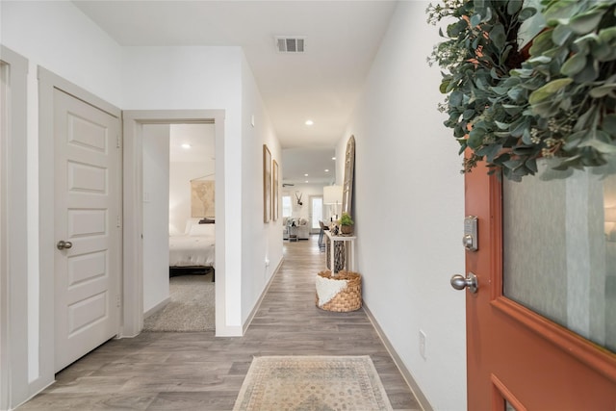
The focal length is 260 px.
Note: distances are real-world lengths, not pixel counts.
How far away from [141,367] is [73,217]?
121 centimetres

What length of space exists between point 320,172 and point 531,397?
9.83m

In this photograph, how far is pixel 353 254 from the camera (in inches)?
145

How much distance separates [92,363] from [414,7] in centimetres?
331

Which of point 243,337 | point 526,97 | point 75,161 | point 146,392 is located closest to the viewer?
point 526,97

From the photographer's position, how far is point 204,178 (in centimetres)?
691

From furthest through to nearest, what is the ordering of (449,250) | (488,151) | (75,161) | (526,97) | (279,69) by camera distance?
(279,69) > (75,161) > (449,250) > (488,151) > (526,97)

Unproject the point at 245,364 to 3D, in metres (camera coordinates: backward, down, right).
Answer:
(-1.93, 1.16, -0.45)

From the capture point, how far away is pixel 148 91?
2465 mm

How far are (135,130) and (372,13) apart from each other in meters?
2.27

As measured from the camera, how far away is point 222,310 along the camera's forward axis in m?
2.38

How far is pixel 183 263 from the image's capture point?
4.42 m

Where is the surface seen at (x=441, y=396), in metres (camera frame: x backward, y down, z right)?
(-1.29, 0.94, 0.65)

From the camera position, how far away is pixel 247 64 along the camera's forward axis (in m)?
2.71

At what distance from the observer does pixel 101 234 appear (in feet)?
7.24

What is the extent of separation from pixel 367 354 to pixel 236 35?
285cm

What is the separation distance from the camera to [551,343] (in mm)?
538

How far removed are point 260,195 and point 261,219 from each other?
321 mm

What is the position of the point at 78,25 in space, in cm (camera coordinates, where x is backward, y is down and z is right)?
(-200, -137, -174)

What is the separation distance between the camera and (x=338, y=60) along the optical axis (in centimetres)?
265

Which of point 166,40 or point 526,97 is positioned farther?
point 166,40

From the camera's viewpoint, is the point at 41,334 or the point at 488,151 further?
the point at 41,334

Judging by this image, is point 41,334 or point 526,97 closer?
point 526,97
